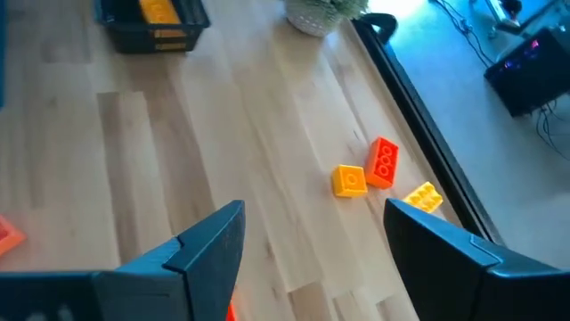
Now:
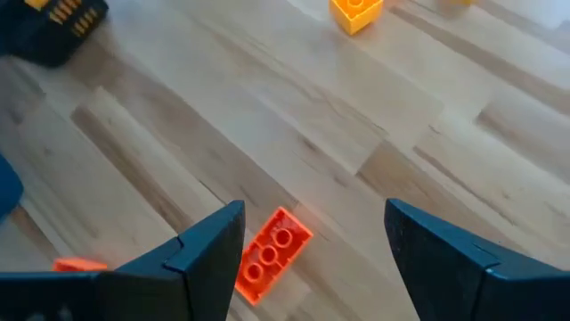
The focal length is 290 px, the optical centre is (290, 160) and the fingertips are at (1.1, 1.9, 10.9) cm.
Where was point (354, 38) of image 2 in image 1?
[336, 198]
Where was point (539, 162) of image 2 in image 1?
out of view
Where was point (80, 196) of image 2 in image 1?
[50, 162]
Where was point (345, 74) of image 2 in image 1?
[318, 217]
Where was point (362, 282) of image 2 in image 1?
out of view
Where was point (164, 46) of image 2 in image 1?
[212, 104]
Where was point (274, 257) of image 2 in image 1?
out of view
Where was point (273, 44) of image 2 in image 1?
[287, 166]
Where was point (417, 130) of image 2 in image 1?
[342, 289]
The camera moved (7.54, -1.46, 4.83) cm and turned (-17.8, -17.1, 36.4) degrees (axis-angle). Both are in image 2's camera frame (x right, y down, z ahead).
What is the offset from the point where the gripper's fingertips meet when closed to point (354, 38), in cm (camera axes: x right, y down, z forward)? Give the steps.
Same point in image 1: (336, 198)
Lens distortion: small
Without the rotation = (336, 198) rotated by (17.8, 17.1, -36.4) degrees = (415, 43)
Parallax in x = 415 - 354 = 61 px
Pixels from centre = 415 - 290 = 125 px
Depth = (focal length * move right - pixels from centre * move ahead) / parallax = (290 * 7.54 - 125 * 4.83) / 61 = (2186.6 - 603.75) / 61 = 1582.85 / 61 = 25.9 cm
Right of the camera = (x - centre x) * depth / focal length = (354 - 290) * 25.9 / 290 = 5.7 cm
Down from the camera = (y - centre y) * depth / focal length = (38 - 160) * 25.9 / 290 = -10.9 cm
Offset = (right, down, depth) - fingertips = (5.7, -10.9, 25.9) - (1.1, 1.9, 10.9) = (4.6, -12.8, 15.0) cm
Is that point where the fingertips would close? no
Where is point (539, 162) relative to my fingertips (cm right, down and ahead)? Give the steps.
Same point in image 1: out of view, so can't triangulate
Depth ≈ 21.3 cm
Right of the camera ≈ 18.5 cm
Down from the camera ≈ 0.2 cm
Offset = (right, down, depth) - fingertips = (18.5, 0.2, 21.3) - (1.1, 1.9, 10.9) = (17.4, -1.7, 10.4) cm
Is that point where the fingertips would close? no
